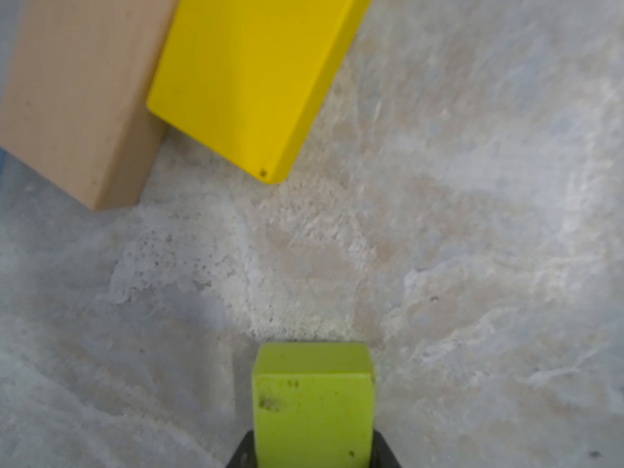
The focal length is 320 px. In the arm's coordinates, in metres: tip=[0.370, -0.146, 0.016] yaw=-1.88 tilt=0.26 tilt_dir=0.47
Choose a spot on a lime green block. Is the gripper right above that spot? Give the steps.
Lime green block: pixel (311, 406)
Spot straight below the gripper: (315, 443)
Gap right in the image ~ 0.002 m
Gap up in the image ~ 0.024 m
Image right, in the arm's axes = (cos(yaw), sin(yaw)) = (cos(-1.88), sin(-1.88)) = (-0.304, -0.953)
Image up, in the arm's axes = (-sin(yaw), cos(yaw)) = (0.953, -0.304)
Move = gap right * image right + gap up * image up = 0.002 * (-0.304, -0.953) + 0.024 * (0.953, -0.304) = (0.022, -0.009) m
Goal = tip + move = (0.370, -0.146) + (0.022, -0.009) = (0.392, -0.155) m
Distance to move = sqrt(0.022**2 + (-0.009)**2) = 0.024 m
Lined up (within 0.02 m)? 0.024 >= 0.02, so no
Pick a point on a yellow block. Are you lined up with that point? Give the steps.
Yellow block: pixel (254, 70)
Spot straight below the gripper: (315, 443)
Gap right in the image ~ -0.009 m
Gap up in the image ~ 0.092 m
Image right, in the arm's axes = (cos(yaw), sin(yaw)) = (cos(-1.88), sin(-1.88)) = (-0.304, -0.953)
Image up, in the arm's axes = (-sin(yaw), cos(yaw)) = (0.953, -0.304)
Move = gap right * image right + gap up * image up = -0.009 * (-0.304, -0.953) + 0.092 * (0.953, -0.304) = (0.090, -0.019) m
Goal = tip + move = (0.370, -0.146) + (0.090, -0.019) = (0.460, -0.165) m
Distance to move = sqrt(0.090**2 + (-0.019)**2) = 0.092 m
Lined up (within 0.02 m)? 0.092 >= 0.02, so no
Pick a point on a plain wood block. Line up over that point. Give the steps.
Plain wood block: pixel (79, 89)
Spot straight below the gripper: (315, 443)
Gap right in the image ~ -0.048 m
Gap up in the image ~ 0.090 m
Image right, in the arm's axes = (cos(yaw), sin(yaw)) = (cos(-1.88), sin(-1.88)) = (-0.304, -0.953)
Image up, in the arm's axes = (-sin(yaw), cos(yaw)) = (0.953, -0.304)
Move = gap right * image right + gap up * image up = -0.048 * (-0.304, -0.953) + 0.090 * (0.953, -0.304) = (0.100, 0.018) m
Goal = tip + move = (0.370, -0.146) + (0.100, 0.018) = (0.470, -0.128) m
Distance to move = sqrt(0.100**2 + 0.018**2) = 0.102 m
Already lined up (within 0.02 m)? 0.102 >= 0.02, so no
